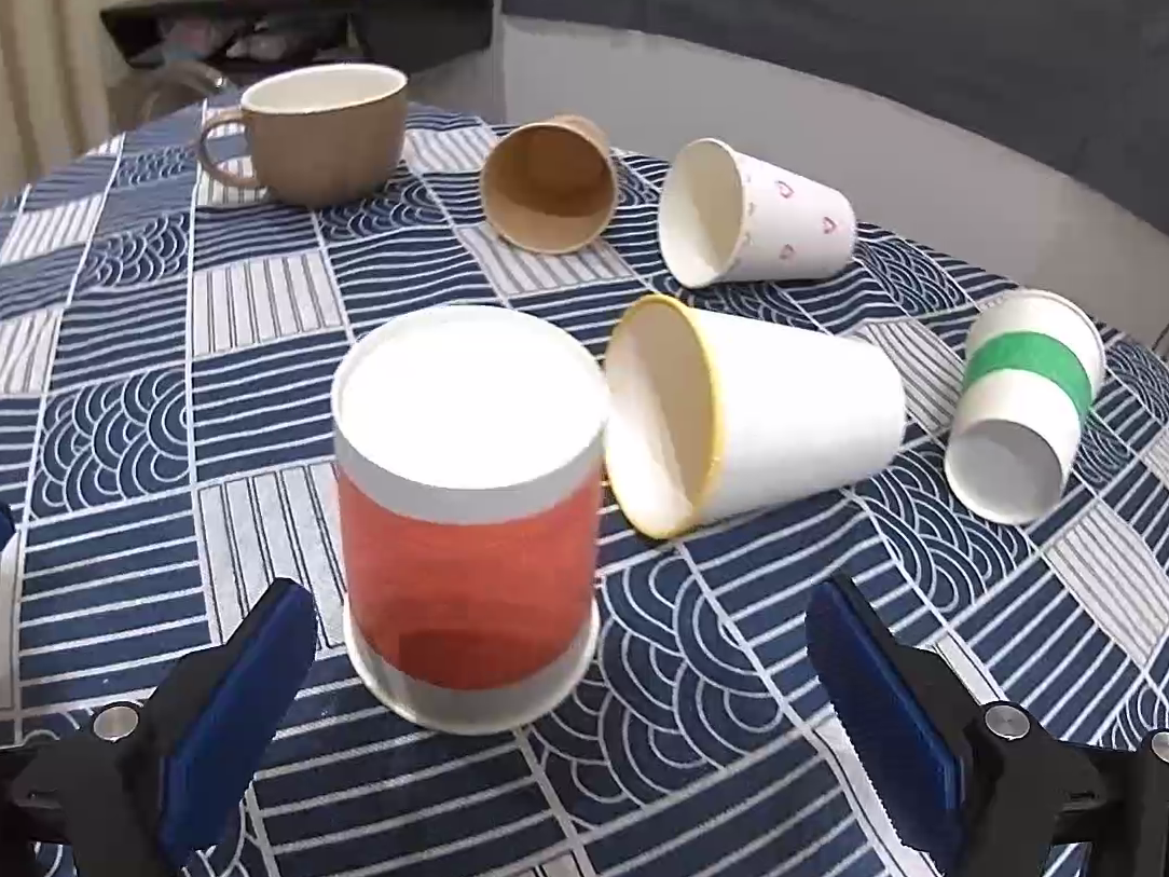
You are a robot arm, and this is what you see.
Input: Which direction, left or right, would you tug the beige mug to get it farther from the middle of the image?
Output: left
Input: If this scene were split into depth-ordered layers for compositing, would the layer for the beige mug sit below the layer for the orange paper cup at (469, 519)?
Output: yes
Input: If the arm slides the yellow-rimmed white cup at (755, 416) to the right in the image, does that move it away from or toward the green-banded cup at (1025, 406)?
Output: toward
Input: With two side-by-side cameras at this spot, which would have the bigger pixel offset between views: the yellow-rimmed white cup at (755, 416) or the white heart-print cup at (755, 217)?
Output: the yellow-rimmed white cup
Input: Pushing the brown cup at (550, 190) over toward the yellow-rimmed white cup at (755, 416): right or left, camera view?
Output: right
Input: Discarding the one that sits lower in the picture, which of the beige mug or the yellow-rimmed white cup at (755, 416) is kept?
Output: the beige mug
